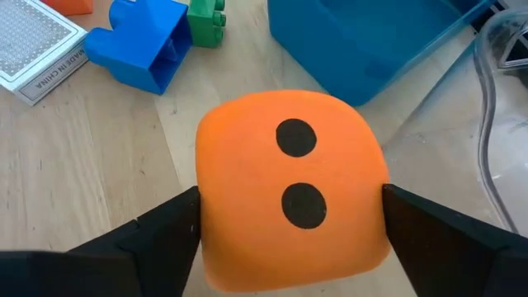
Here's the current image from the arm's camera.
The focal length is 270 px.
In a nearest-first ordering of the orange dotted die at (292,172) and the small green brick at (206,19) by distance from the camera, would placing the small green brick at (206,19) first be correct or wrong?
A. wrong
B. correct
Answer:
A
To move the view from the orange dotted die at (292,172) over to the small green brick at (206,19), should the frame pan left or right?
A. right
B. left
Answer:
B
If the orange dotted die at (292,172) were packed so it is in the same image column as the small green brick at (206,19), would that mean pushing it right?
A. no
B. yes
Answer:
A
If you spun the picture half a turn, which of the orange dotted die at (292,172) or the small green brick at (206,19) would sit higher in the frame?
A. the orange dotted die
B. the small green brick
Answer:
A
